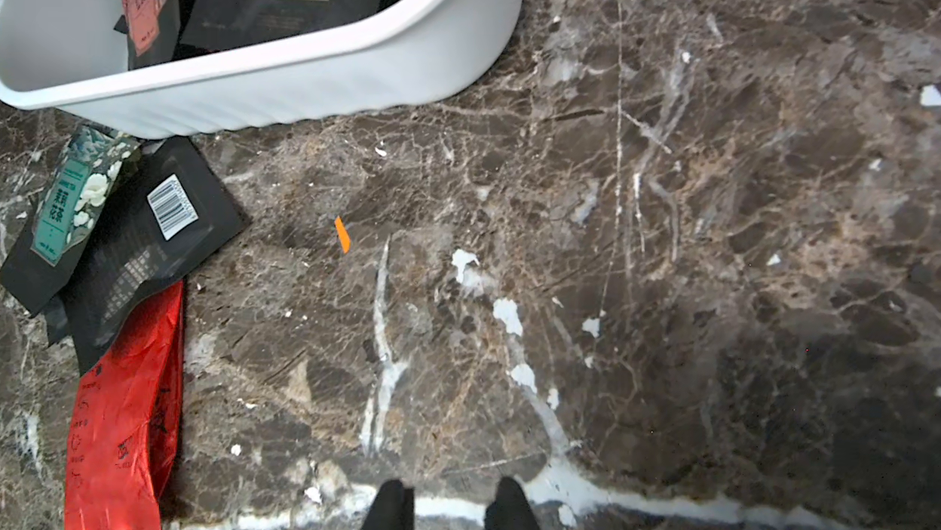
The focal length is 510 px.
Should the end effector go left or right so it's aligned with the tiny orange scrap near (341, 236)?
left
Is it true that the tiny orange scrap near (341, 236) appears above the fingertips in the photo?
yes
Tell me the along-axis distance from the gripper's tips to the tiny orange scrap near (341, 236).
11.9 cm
